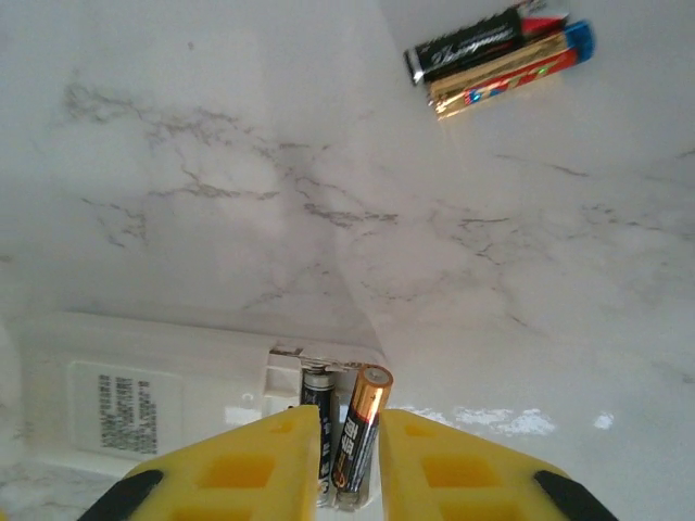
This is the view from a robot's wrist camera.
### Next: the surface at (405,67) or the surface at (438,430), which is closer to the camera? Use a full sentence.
Between the surface at (405,67) and the surface at (438,430), the lens is nearest to the surface at (438,430).

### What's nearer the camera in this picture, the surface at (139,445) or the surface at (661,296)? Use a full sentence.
In the depth comparison of the surface at (139,445) and the surface at (661,296), the closer one is the surface at (661,296).

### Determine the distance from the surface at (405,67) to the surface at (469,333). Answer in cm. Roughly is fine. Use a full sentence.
The distance from the surface at (405,67) to the surface at (469,333) is 8 centimeters.

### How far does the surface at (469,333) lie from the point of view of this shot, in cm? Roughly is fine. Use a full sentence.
The distance between the lens and the surface at (469,333) is 13 centimeters.

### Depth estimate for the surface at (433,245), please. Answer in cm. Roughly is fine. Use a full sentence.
The surface at (433,245) lies at roughly 13 centimeters from the camera.

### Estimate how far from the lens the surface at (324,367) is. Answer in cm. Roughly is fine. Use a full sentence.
Measured from the camera, the surface at (324,367) is 13 centimeters away.

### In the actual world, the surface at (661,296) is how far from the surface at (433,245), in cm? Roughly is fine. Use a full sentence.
The estimated distance from the surface at (433,245) to the surface at (661,296) is 6 centimeters.

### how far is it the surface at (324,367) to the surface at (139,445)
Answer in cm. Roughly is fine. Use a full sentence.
A straight line from the surface at (324,367) to the surface at (139,445) would be 7 centimeters long.

